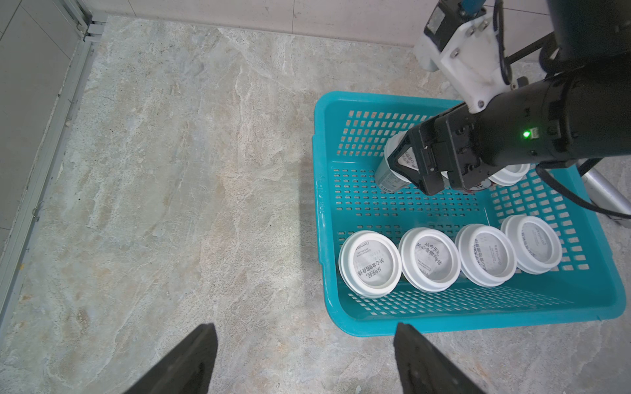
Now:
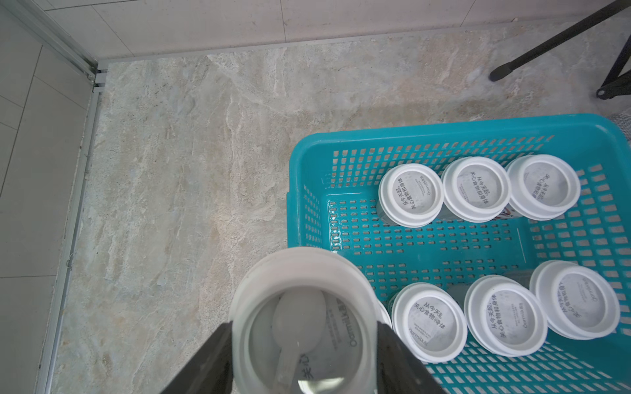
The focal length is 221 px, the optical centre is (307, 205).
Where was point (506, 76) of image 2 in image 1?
hidden
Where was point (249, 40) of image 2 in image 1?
[260, 24]
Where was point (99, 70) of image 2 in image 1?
[93, 21]
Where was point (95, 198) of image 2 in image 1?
[81, 142]
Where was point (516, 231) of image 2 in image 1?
[482, 204]
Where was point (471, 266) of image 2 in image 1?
[450, 230]
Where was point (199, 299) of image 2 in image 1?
[201, 252]
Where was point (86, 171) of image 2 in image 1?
[72, 114]
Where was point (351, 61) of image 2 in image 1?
[351, 58]
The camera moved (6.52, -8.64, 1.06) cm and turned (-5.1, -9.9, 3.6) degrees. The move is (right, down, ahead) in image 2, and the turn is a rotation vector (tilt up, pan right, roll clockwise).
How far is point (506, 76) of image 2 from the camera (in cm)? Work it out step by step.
Same point in image 1: hidden, so can't triangulate
Estimated depth ≈ 35.7 cm
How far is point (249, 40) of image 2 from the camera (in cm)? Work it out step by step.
Same point in image 1: (260, 24)
Lens distortion: small, but non-square pixels can throw off triangulation
Estimated depth ≈ 41.3 cm
